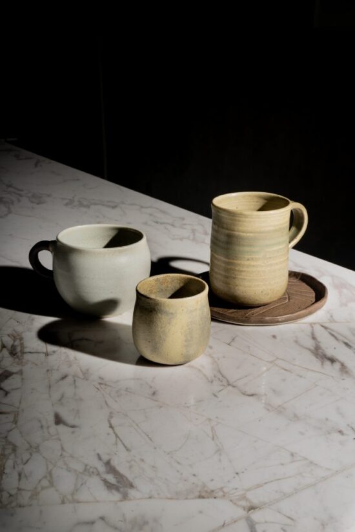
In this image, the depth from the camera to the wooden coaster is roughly ninety-seven centimetres.
